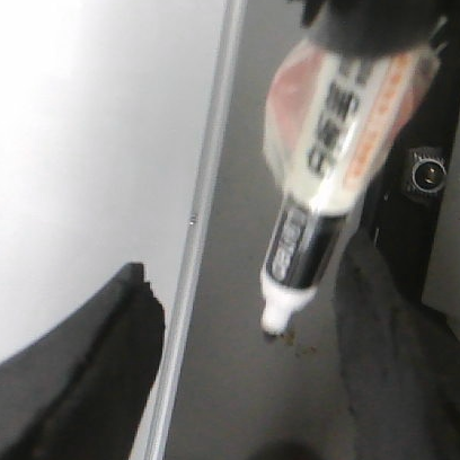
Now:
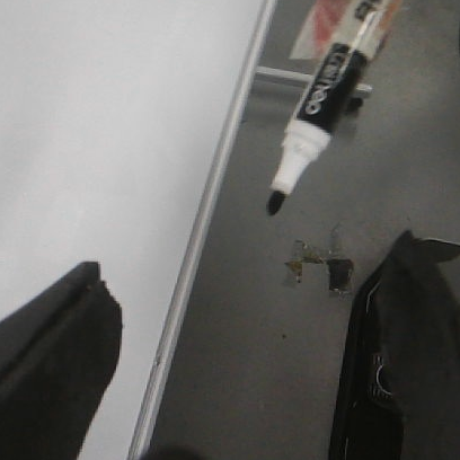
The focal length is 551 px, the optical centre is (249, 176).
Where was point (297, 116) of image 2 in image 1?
moved
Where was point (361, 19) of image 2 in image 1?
moved
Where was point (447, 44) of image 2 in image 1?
out of view
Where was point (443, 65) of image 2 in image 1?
out of view
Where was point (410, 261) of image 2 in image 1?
on the gripper
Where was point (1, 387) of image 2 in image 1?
on the gripper
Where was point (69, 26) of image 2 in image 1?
out of view
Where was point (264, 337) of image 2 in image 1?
hidden
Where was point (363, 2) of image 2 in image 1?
moved
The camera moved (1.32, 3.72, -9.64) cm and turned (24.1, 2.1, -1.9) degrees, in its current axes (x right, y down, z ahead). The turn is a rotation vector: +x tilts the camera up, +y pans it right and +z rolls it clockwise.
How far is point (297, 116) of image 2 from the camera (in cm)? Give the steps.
Same point in image 1: it moved, so can't triangulate
Depth ≈ 18.5 cm
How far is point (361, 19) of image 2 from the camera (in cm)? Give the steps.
Same point in image 1: it moved, so can't triangulate
Depth ≈ 18.4 cm
